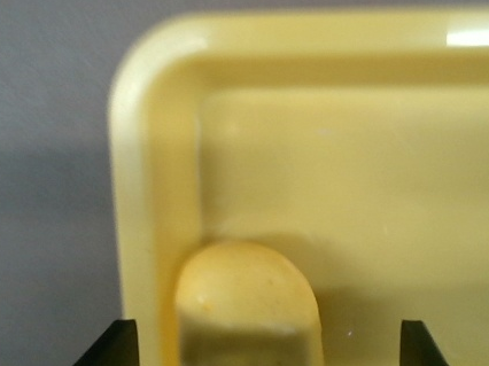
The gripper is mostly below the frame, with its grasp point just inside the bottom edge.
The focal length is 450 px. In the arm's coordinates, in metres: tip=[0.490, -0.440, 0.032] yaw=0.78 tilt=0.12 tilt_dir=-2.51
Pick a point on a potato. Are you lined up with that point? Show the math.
Potato: pixel (249, 326)
Where the gripper would land: (272, 344)
Offset right in the image ≈ -0.008 m
Offset up in the image ≈ 0.008 m
Image right, in the arm's axes = (cos(yaw), sin(yaw)) = (cos(0.78), sin(0.78)) = (0.711, 0.703)
Image up, in the arm's axes = (-sin(yaw), cos(yaw)) = (-0.703, 0.711)
Move = offset right × image right + offset up × image up = -0.008 × (0.711, 0.703) + 0.008 × (-0.703, 0.711) = (-0.011, 0.000) m
New position = tip + move = (0.490, -0.440) + (-0.011, 0.000) = (0.479, -0.440) m
Length of the move = √((-0.011)² + 0.000²) = 0.011 m
Lined up (within 0.02 m)? 0.011 < 0.02, so yes
